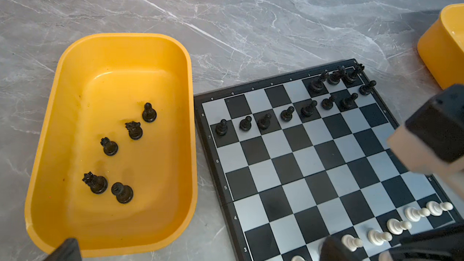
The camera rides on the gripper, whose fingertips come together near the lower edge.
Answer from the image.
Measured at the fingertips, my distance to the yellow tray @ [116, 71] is 33 centimeters.
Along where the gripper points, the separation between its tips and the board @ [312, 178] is 18 centimeters.
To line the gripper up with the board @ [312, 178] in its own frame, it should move 14 centimeters right and 12 centimeters down.
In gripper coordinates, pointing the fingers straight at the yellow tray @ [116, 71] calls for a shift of 12 centimeters left and 3 centimeters down.
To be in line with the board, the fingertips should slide 14 centimeters right.
